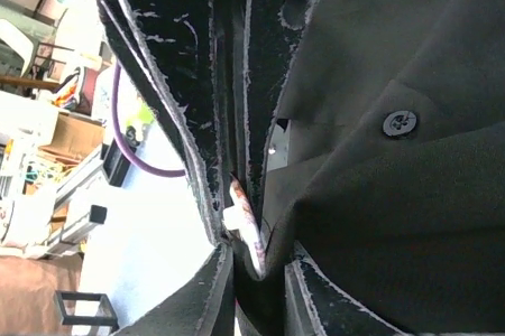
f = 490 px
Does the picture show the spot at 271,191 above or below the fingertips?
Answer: above
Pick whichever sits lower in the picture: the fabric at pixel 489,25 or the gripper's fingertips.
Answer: the gripper's fingertips
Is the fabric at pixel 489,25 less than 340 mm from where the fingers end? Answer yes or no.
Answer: yes
